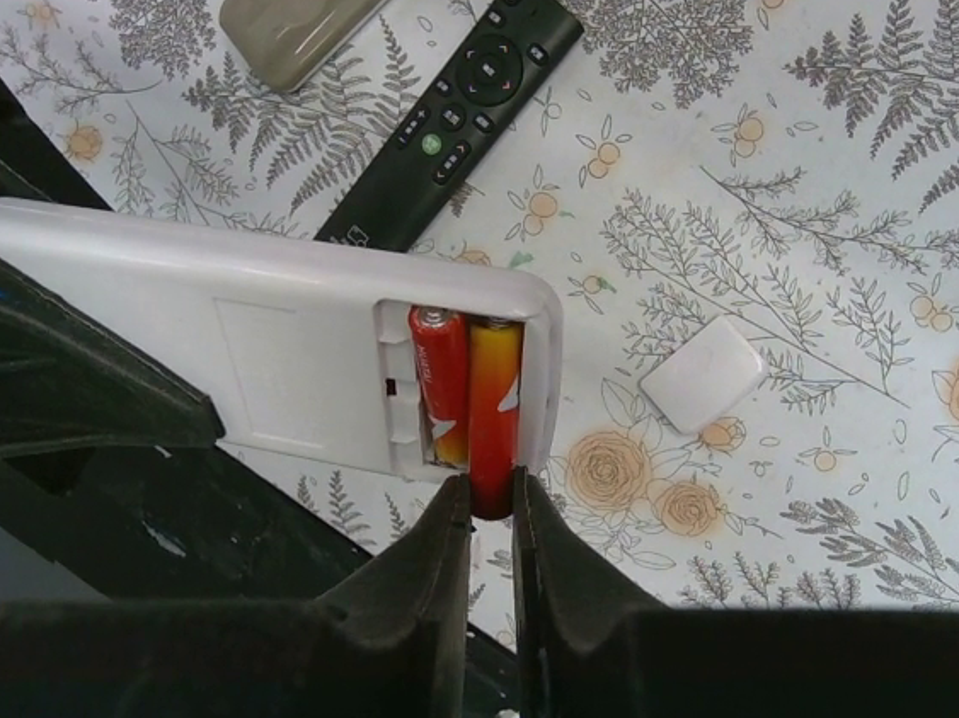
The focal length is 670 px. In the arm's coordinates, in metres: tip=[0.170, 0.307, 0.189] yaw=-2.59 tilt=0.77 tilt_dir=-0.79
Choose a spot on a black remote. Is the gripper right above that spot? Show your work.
Black remote: pixel (527, 31)
Where the gripper would land: (493, 489)
Offset right in the picture ≈ -0.021 m, after correcting for the viewing angle (in raw pixels, the point is right of the landing spot)
Offset up in the picture ≈ 0.160 m
Picture right, in the arm's axes = (cos(yaw), sin(yaw)) = (cos(-2.59), sin(-2.59)) = (-0.852, -0.524)
Picture up, in the arm's axes = (-sin(yaw), cos(yaw)) = (0.524, -0.852)
Move = offset right × picture right + offset up × picture up = -0.021 × (-0.852, -0.524) + 0.160 × (0.524, -0.852) = (0.102, -0.125) m
Target = tip + move = (0.170, 0.307) + (0.102, -0.125) = (0.272, 0.182) m
Distance to move = √(0.102² + (-0.125)²) = 0.161 m
Lined up (within 0.02 m)? 0.161 ≥ 0.02, so no
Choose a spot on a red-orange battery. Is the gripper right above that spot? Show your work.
Red-orange battery: pixel (440, 329)
Where the gripper would land: (493, 489)
Offset right in the picture ≈ -0.005 m
Offset up in the picture ≈ 0.036 m
Picture right, in the arm's axes = (cos(yaw), sin(yaw)) = (cos(-2.59), sin(-2.59)) = (-0.852, -0.524)
Picture up, in the arm's axes = (-sin(yaw), cos(yaw)) = (0.524, -0.852)
Move = offset right × picture right + offset up × picture up = -0.005 × (-0.852, -0.524) + 0.036 × (0.524, -0.852) = (0.023, -0.028) m
Target = tip + move = (0.170, 0.307) + (0.023, -0.028) = (0.193, 0.279) m
Distance to move = √(0.023² + (-0.028)²) = 0.036 m
Lined up (within 0.02 m)? 0.036 ≥ 0.02, so no
